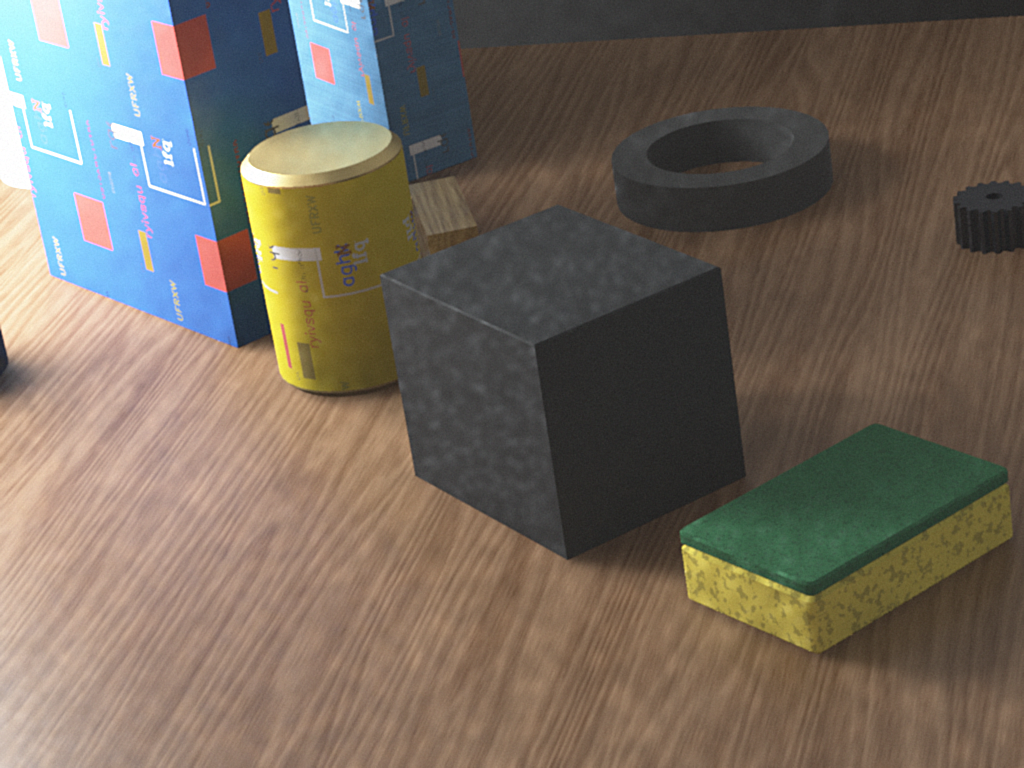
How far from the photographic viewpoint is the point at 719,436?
1165 mm

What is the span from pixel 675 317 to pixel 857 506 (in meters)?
0.113

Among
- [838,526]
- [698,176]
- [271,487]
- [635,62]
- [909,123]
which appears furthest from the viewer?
[635,62]

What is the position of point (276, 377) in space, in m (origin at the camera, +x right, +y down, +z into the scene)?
(-0.111, -0.003, 1.340)

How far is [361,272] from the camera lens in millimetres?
1281

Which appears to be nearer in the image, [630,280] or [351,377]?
[630,280]

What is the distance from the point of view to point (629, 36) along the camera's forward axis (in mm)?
2059

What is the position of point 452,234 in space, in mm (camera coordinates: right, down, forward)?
(-29, -72, 1379)

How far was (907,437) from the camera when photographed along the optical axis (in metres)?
1.124

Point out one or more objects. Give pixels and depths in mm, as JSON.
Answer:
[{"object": "sponge", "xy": [846, 536], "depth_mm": 1059}, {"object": "can", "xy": [331, 250], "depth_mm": 1274}]

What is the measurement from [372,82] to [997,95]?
337mm

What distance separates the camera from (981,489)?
1081 mm

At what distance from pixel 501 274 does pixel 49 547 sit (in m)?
0.229

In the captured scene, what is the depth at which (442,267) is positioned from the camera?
3.874ft

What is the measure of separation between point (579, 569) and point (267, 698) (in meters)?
0.139

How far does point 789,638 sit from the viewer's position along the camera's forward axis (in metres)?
1.052

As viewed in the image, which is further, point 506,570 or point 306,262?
point 306,262

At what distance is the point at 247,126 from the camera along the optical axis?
134.8cm
